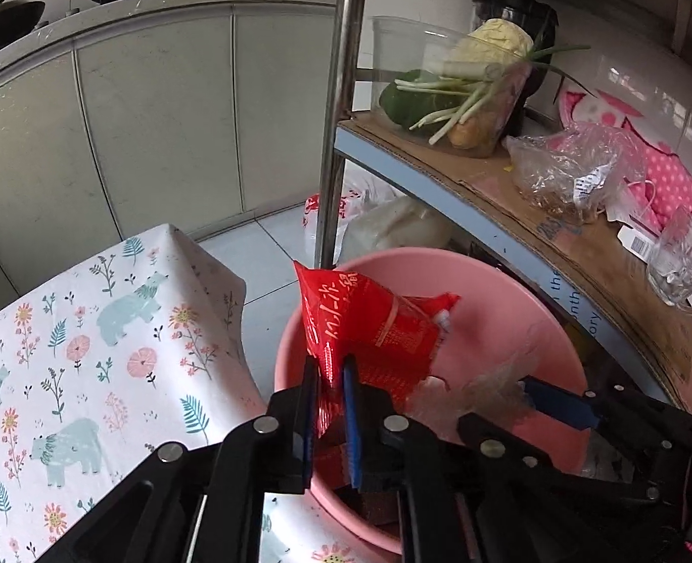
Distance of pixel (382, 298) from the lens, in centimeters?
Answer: Its depth is about 13.7 cm.
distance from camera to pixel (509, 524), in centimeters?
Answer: I'd say 4.2 cm.
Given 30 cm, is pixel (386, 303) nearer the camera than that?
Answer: yes
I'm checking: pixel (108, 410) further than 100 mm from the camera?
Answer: yes
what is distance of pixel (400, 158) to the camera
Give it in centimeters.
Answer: I'd estimate 34.1 cm.
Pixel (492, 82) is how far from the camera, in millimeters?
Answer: 271 mm from the camera.
